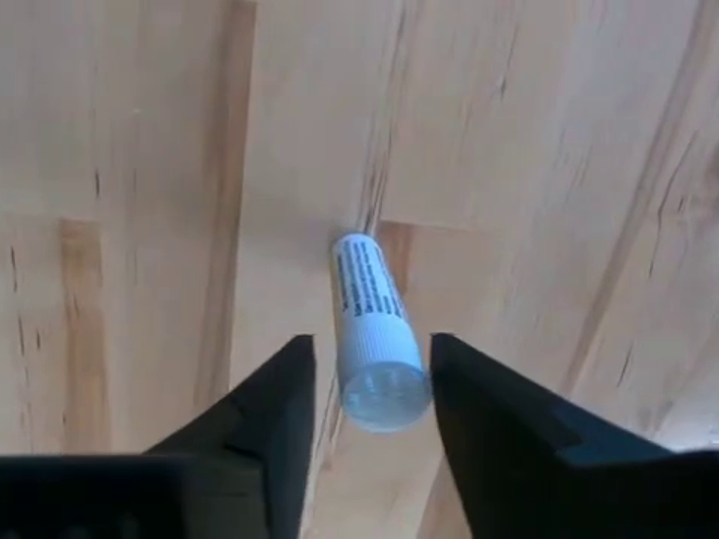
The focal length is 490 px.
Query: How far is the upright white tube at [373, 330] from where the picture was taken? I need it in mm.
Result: 103mm, roughly.
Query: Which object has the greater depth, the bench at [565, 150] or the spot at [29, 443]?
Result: It would be the spot at [29, 443].
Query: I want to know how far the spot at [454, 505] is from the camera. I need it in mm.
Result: Roughly 216mm from the viewpoint.
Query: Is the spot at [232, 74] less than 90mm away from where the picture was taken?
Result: no
